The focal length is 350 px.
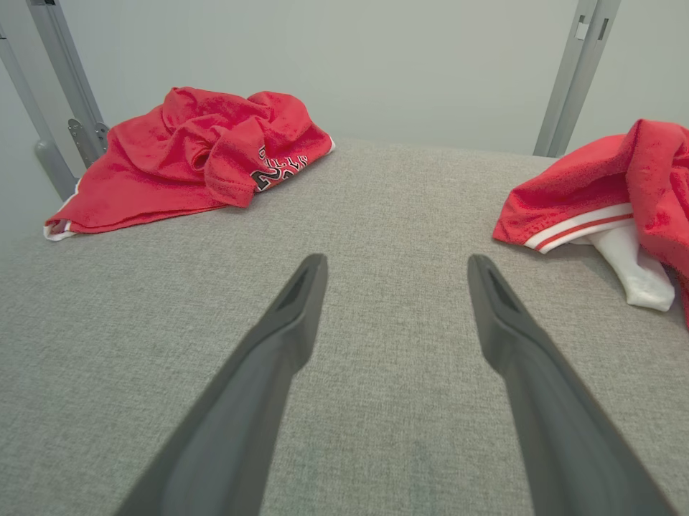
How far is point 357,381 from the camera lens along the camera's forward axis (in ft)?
0.586

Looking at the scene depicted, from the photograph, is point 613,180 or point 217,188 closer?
point 613,180

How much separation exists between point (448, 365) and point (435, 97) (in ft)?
2.034

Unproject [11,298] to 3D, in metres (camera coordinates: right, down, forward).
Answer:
(-0.209, 0.025, 0.237)

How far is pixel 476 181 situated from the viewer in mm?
324

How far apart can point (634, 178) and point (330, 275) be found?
195 millimetres

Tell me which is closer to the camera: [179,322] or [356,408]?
[356,408]

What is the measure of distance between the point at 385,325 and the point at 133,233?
205 mm

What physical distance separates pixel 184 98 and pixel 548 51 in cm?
60.1

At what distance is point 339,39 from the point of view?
63.2 cm

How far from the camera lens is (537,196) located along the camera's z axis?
231mm

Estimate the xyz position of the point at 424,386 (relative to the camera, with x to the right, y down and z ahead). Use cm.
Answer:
(4.0, 6.5, 17.4)

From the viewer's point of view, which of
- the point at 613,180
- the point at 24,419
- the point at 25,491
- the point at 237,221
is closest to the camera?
the point at 25,491

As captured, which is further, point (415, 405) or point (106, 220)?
point (106, 220)

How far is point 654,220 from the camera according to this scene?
0.595 feet

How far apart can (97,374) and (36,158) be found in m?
0.714

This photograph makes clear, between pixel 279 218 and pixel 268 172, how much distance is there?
0.049m

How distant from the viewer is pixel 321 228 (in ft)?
0.888

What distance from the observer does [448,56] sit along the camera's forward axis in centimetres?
61.3

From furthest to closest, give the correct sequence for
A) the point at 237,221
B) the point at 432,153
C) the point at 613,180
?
the point at 432,153
the point at 237,221
the point at 613,180

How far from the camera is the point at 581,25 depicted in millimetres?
541

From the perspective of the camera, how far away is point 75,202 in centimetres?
31.2

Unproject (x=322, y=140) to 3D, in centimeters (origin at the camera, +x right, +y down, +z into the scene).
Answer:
(-2.3, -12.7, 37.6)
